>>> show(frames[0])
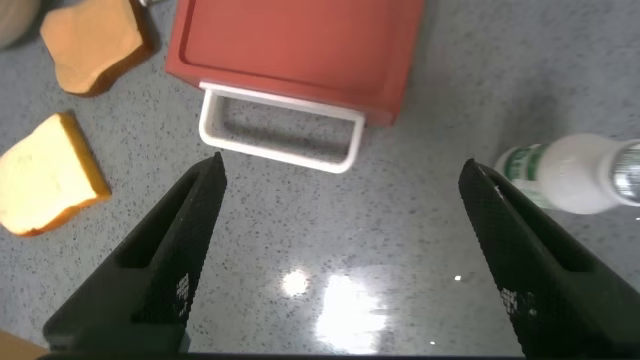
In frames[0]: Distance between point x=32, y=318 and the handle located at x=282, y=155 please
Approximately 14.9in
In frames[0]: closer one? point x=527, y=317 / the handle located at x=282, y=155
Point x=527, y=317
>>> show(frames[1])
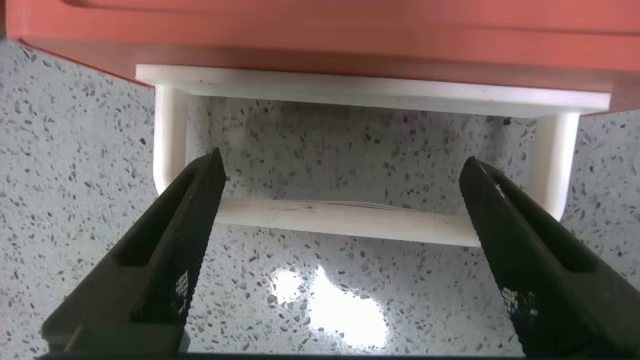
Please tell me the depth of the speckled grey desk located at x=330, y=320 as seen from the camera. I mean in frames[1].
Approximately 6.5in
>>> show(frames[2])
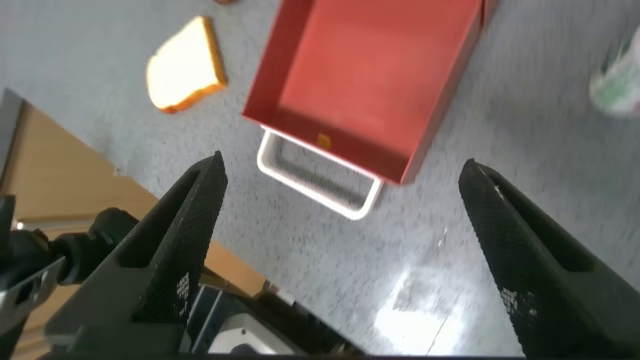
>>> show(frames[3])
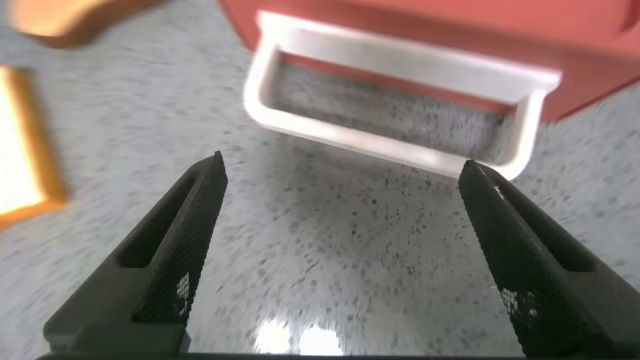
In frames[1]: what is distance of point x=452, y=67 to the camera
Approximately 3.2in
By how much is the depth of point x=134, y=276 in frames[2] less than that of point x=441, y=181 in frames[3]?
5.0in
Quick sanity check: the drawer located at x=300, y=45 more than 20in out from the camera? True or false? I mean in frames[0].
False
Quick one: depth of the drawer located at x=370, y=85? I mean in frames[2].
Approximately 14.2in
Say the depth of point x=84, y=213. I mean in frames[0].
Approximately 14.7in
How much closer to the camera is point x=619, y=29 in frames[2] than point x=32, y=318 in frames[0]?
4.6in
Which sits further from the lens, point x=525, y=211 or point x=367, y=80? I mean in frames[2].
Point x=367, y=80
